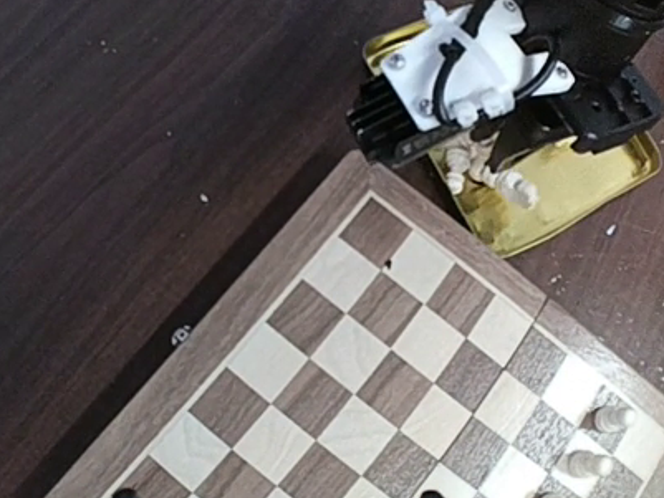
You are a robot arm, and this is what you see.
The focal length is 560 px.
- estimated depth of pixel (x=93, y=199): 0.33 meters
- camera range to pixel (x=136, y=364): 0.30 meters
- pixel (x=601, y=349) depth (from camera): 0.30 meters
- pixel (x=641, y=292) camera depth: 0.34 meters
